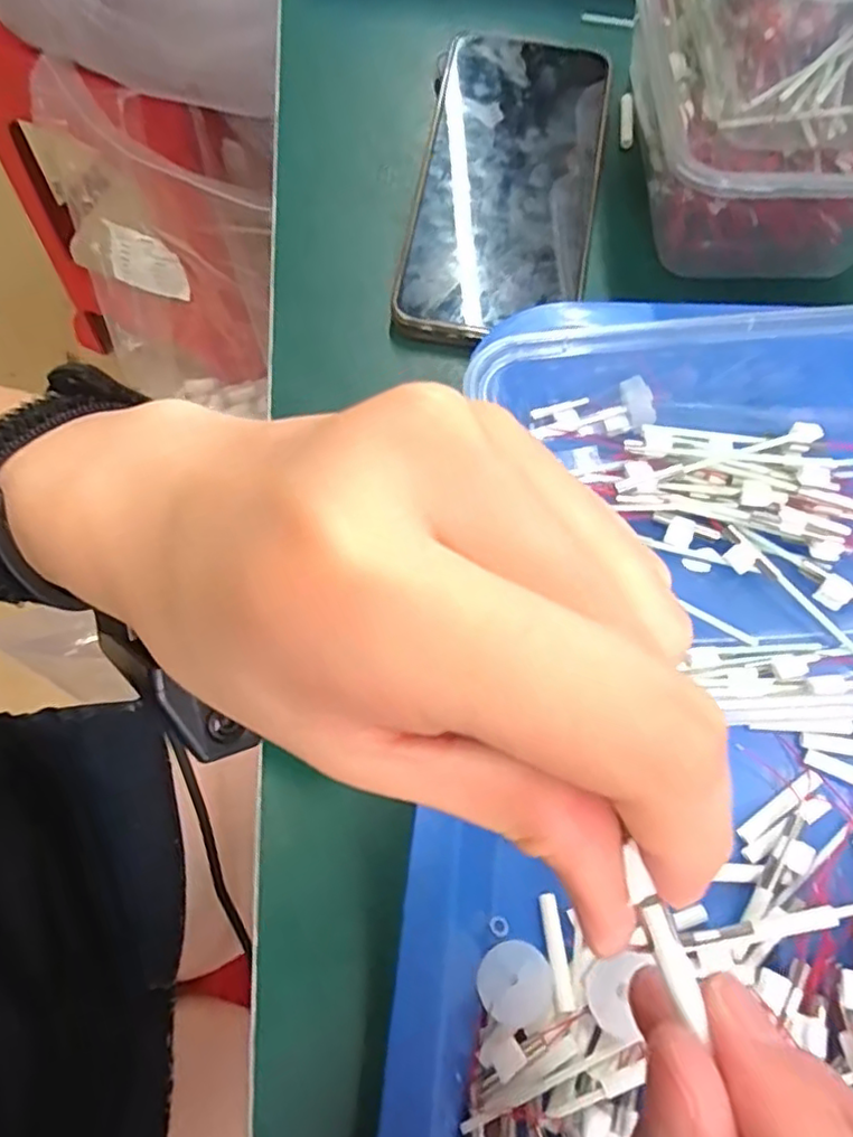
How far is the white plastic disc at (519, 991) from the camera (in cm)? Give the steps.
Opposite edges: (514, 940), (514, 1032)
Real span ≈ 2.6 cm
Span in the image = 1032 − 940 = 92 px
Focal length ≈ 680 px
Depth = focal length × real span ÷ span in the image = 680 × 2.6 ÷ 92 = 19.2 cm
